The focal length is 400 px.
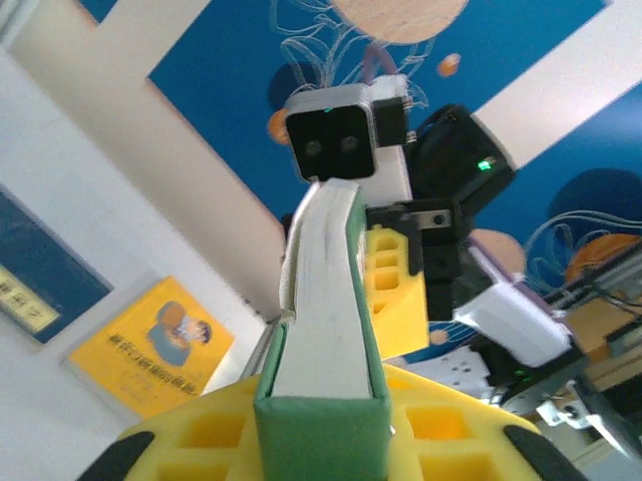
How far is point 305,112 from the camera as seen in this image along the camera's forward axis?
0.19 m

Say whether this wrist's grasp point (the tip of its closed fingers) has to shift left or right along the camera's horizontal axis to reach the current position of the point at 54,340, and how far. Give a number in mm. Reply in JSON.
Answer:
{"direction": "left", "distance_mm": 287}

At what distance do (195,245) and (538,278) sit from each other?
2.195ft

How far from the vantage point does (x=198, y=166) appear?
0.74 meters

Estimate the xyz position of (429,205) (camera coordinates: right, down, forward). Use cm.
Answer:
(5.9, -1.8, 21.4)

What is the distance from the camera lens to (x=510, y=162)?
0.883ft

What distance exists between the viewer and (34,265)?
446mm

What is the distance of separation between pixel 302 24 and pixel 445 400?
2.231ft

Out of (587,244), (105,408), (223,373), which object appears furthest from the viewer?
(587,244)

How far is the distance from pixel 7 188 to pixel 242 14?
0.43 m

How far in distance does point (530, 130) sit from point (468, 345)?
38.3 centimetres

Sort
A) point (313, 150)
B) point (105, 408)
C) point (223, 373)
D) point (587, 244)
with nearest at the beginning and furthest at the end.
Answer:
point (313, 150) < point (105, 408) < point (223, 373) < point (587, 244)

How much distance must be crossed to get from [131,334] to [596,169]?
756mm

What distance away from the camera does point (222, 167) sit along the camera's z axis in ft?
2.41

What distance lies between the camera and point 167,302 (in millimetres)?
566

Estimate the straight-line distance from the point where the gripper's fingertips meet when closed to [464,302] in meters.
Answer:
0.28

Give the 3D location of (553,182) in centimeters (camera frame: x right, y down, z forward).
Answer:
(39.8, -9.8, 67.3)

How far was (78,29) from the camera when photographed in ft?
2.23

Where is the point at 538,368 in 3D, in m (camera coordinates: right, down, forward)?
(0.242, 0.143, 0.436)

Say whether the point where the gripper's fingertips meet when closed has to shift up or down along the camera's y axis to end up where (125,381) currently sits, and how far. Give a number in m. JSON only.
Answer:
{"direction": "down", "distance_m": 0.123}

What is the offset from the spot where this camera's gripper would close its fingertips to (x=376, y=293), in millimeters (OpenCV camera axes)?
(21, -13, 66)

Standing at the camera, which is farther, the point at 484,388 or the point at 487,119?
the point at 487,119

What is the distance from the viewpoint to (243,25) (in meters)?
0.65

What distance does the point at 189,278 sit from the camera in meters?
0.65

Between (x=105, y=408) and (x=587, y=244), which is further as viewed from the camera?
(x=587, y=244)

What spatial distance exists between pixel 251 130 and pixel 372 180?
1.767 feet
